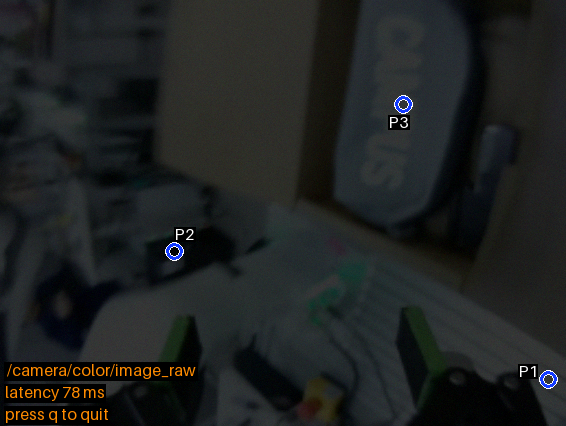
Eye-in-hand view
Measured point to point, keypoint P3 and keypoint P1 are 441mm apart.
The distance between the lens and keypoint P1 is 371mm.
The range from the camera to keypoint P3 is 268mm.
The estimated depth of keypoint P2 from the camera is 1932mm.
